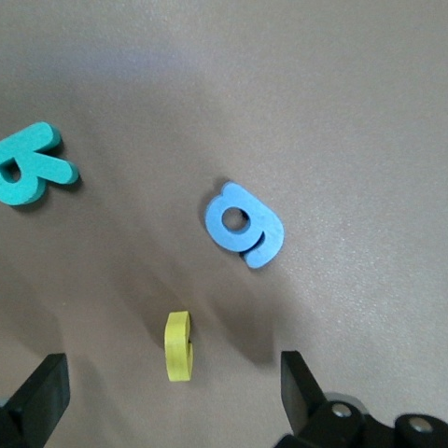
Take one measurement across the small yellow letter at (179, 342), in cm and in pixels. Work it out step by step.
Physical size: about 2.7 cm
Endpoints: (179, 311), (179, 381)
Size in pixels = 381 - 311 = 70 px
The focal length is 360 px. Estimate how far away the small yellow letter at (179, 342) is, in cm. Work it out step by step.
Depth = focal length * physical size / size in pixels = 360 * 2.7 / 70 = 13.9 cm
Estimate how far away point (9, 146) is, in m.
0.139
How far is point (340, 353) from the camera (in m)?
0.156
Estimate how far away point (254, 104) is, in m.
0.143
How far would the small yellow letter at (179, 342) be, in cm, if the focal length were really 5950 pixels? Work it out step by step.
Depth = focal length * physical size / size in pixels = 5950 * 2.7 / 70 = 229.5 cm
